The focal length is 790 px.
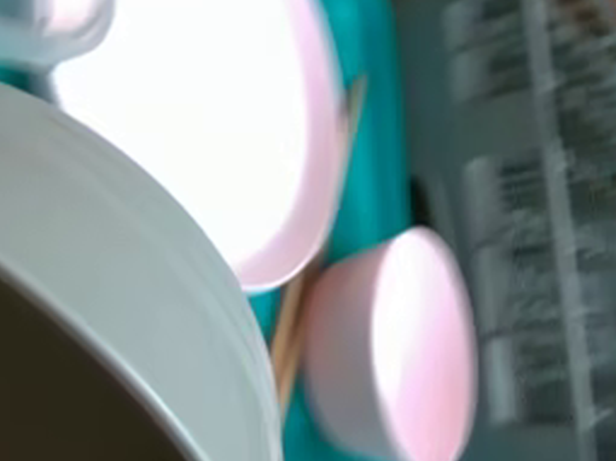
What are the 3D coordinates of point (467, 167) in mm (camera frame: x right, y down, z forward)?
(94, -37, 471)

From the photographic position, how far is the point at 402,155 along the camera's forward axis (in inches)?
19.15

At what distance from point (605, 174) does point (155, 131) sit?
63.9 centimetres

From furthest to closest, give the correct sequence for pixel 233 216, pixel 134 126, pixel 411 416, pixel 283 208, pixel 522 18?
pixel 522 18 > pixel 411 416 > pixel 283 208 > pixel 233 216 > pixel 134 126

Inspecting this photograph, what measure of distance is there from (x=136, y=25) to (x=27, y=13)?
5.81 inches

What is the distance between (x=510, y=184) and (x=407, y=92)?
0.088 m

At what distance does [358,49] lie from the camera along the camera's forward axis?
0.482m

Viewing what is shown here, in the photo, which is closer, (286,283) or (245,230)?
(245,230)

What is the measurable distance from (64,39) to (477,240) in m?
0.345

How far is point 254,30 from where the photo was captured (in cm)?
37.4

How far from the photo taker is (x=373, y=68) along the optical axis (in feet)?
1.592

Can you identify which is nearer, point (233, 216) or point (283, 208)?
point (233, 216)

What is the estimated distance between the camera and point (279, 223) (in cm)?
35.9

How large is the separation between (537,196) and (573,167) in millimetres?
328

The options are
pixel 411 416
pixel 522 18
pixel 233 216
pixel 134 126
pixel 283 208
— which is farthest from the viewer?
pixel 522 18

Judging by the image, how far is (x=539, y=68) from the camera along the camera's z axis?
0.456m

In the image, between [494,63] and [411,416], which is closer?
[411,416]

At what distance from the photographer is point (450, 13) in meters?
0.483

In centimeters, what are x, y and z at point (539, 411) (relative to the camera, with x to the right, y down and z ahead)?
(12.9, 10.2, 43.9)

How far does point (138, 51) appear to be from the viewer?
30.5cm

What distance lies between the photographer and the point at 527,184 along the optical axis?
45.3cm

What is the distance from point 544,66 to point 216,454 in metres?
0.427

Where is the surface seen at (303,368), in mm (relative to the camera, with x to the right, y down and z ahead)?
(-3, 65, 370)
